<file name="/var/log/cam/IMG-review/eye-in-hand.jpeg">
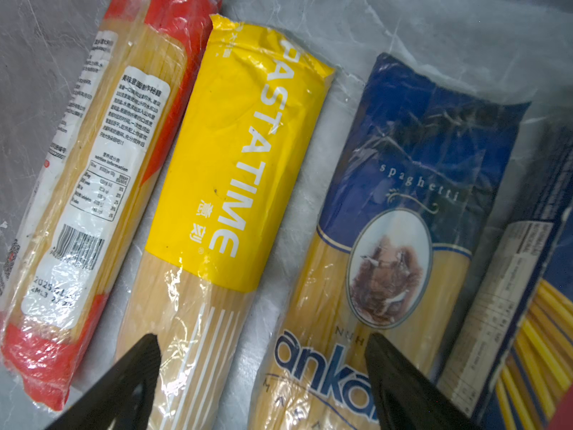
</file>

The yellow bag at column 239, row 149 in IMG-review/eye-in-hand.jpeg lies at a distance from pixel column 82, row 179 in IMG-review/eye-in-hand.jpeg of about 106 mm.
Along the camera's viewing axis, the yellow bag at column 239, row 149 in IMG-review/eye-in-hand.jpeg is 136 mm out.
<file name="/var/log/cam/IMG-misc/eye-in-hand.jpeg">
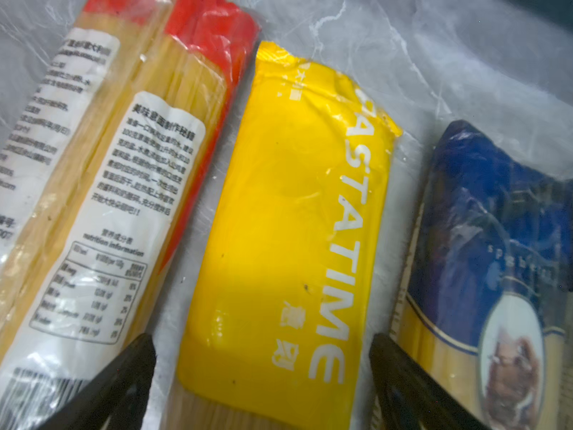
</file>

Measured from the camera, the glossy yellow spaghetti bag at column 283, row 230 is 102 mm away.
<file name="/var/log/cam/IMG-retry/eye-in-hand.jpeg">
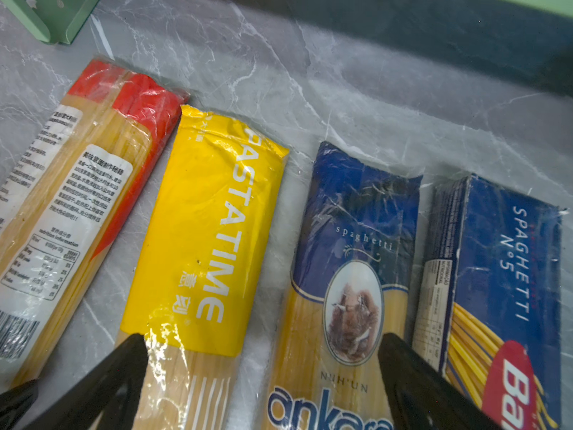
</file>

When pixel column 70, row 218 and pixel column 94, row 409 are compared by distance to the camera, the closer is pixel column 94, row 409.
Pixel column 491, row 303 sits 151 mm from the camera.
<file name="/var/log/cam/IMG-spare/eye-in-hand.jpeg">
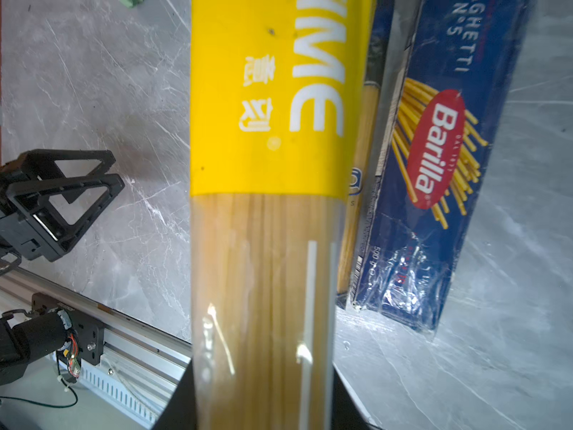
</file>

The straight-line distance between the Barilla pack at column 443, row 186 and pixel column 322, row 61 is 165 mm.
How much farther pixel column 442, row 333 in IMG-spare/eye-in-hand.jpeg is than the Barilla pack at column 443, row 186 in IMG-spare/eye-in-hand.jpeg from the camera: 45 mm.
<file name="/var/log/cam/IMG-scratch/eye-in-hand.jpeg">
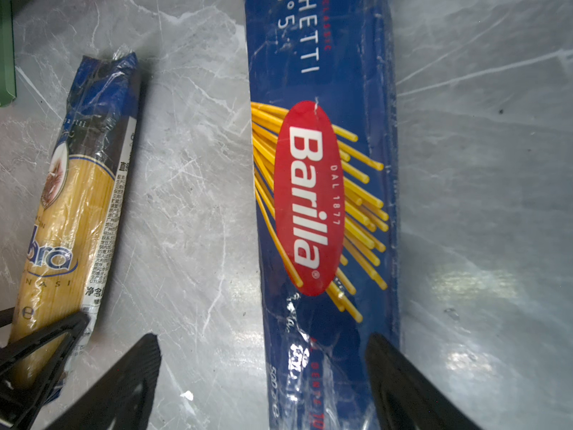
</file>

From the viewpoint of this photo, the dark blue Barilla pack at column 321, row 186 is 112 mm away.
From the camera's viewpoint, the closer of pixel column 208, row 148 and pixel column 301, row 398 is pixel column 301, row 398.
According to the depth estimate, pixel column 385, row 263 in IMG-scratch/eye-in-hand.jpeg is 111 mm from the camera.
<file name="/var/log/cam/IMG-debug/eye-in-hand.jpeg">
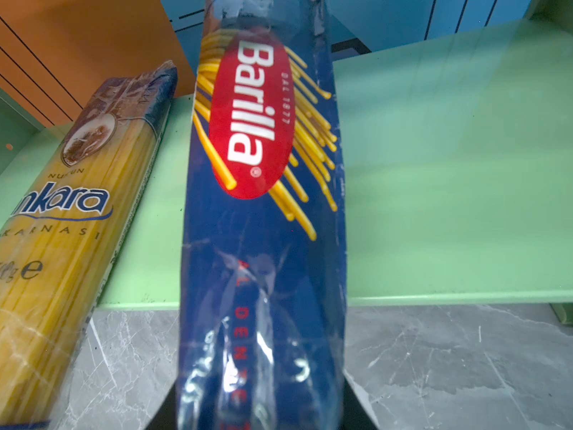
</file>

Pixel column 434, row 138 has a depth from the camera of 153 mm.
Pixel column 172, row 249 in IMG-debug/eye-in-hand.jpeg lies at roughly 145 mm from the camera.
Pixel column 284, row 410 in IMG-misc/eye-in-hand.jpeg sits 90 mm from the camera.
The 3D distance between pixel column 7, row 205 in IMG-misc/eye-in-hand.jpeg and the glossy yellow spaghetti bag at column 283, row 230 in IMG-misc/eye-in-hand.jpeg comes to 107 mm.
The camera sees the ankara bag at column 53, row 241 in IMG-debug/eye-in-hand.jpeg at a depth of 124 mm.
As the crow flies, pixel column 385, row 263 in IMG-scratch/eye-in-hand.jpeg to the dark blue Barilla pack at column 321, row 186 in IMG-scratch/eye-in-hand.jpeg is 42 mm.
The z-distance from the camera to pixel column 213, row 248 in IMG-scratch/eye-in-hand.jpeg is 180 mm.
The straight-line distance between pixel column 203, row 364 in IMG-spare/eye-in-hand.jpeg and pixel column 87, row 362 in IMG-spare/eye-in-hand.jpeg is 502 mm.
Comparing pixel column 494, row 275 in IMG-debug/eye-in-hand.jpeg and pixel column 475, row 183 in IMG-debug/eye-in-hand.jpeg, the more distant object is pixel column 475, row 183 in IMG-debug/eye-in-hand.jpeg.
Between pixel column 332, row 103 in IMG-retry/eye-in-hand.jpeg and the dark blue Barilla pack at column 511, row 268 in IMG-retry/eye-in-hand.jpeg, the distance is 167 mm.
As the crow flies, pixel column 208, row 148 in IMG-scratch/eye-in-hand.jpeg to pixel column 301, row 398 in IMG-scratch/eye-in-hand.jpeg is 157 mm.
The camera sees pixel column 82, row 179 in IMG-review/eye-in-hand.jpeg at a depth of 145 mm.
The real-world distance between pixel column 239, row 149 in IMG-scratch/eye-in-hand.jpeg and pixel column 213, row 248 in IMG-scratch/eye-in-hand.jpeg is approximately 71 mm.
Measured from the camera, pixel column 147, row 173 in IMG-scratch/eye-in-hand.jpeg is 201 mm away.
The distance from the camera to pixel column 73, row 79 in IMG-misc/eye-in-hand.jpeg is 94 mm.
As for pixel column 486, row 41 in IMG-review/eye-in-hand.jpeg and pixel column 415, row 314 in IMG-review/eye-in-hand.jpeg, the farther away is pixel column 486, row 41 in IMG-review/eye-in-hand.jpeg.
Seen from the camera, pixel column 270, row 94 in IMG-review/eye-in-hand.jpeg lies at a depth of 141 mm.
